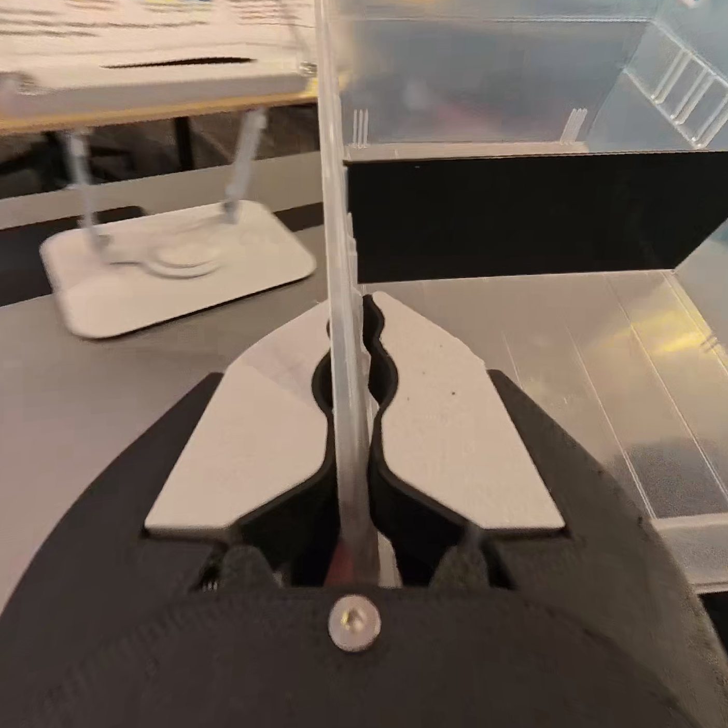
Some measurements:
Could you estimate how far the black divider at (559, 213) is from the camera? A rough figure will do.

8 in.

Could you estimate how far the point at (433, 647) is from the camera? A rough figure will do.

2 in.

Could you estimate how far the document stand at (160, 89) is from the camera? A rough figure will do.

10 in.

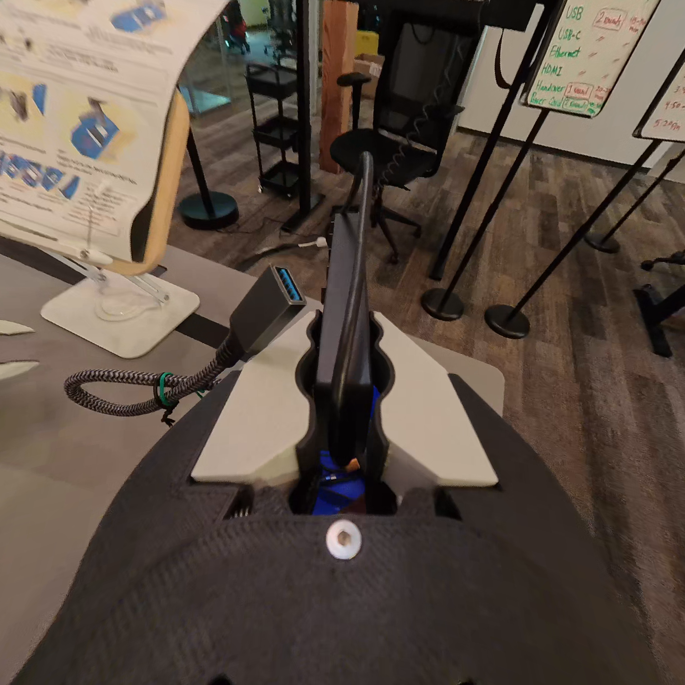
Could you estimate how far the point at (534, 16) is from the camera? A rough figure will do.

104 in.

Could you estimate how far the flat black plastic USB hub at (343, 326) is from the camera? A rough figure will do.

4 in.

Could you estimate how far the point at (579, 413) is from the camera? A rough figure will do.

52 in.

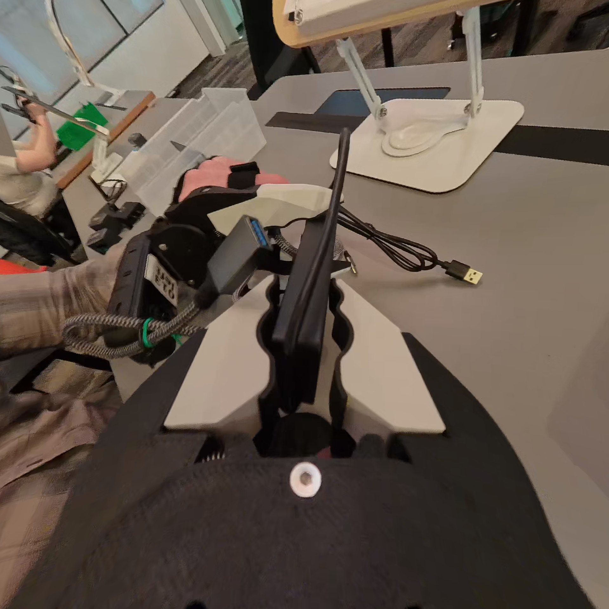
Could you estimate how far the person at (19, 171) is from the camera? A rough figure will do.

59 in.

Could you estimate how far the gold plug at (468, 276) is from the camera? A rough figure will do.

10 in.

Could you estimate how far the point at (137, 181) is from the camera? A rough figure will do.

24 in.

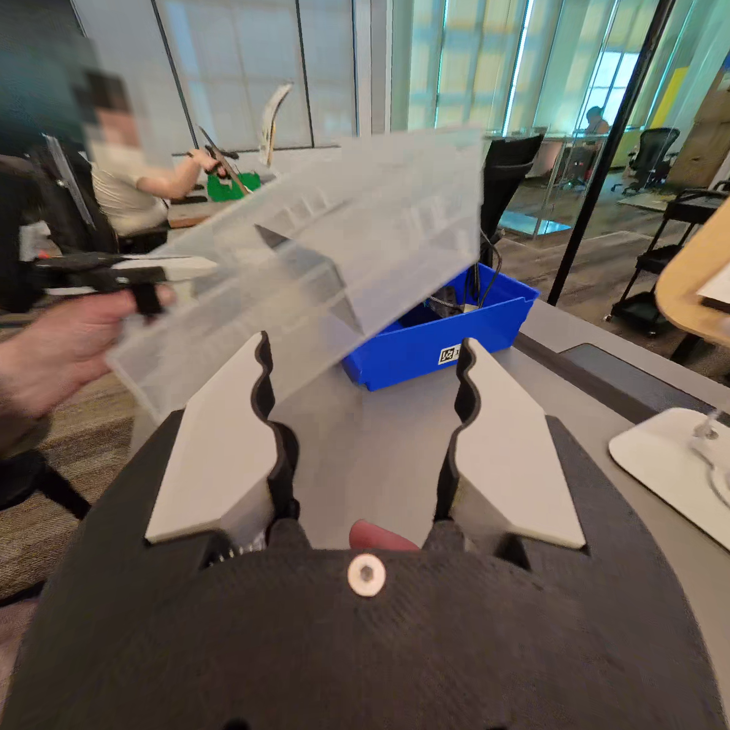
Could you estimate how far the counter at (375, 454) is from the camera? A rough figure will do.

14 in.

Could you estimate how far the braided lead at (442, 302) is from the camera? A rough figure will do.

20 in.

Could you estimate how far the point at (604, 213) is from the camera? A rough figure will do.

159 in.

